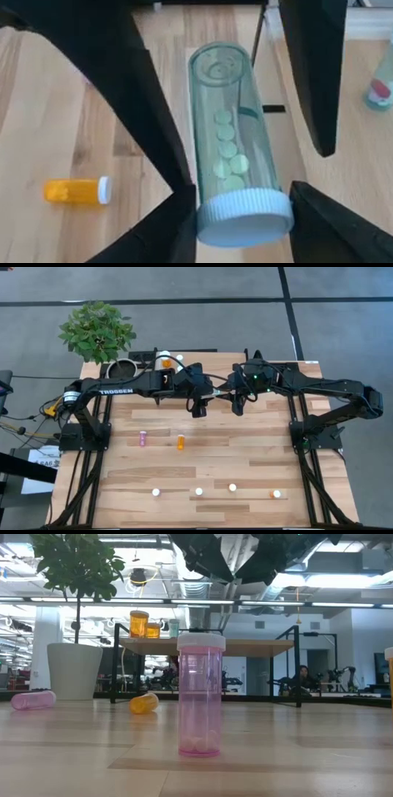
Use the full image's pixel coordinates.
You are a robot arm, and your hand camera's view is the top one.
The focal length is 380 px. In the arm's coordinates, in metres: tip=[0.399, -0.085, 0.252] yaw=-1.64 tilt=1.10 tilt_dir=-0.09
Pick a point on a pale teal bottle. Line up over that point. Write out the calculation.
Pale teal bottle: pixel (227, 134)
Spot straight below the gripper: (241, 197)
Error right in the picture ≈ -0.004 m
Error up in the picture ≈ 0.018 m
Picture right, in the arm's axes = (cos(yaw), sin(yaw)) = (cos(-1.64), sin(-1.64)) = (-0.069, -0.998)
Picture up, in the arm's axes = (-sin(yaw), cos(yaw)) = (0.998, -0.069)
Move = error right * picture right + error up * picture up = -0.004 * (-0.069, -0.998) + 0.018 * (0.998, -0.069) = (0.018, 0.003) m
Target = tip + move = (0.399, -0.085) + (0.018, 0.003) = (0.417, -0.082) m
Length of the move = sqrt(0.018^2 + 0.003^2) = 0.018 m
Lined up before moving (within 0.02 m)? 0.018 < 0.02, so yes
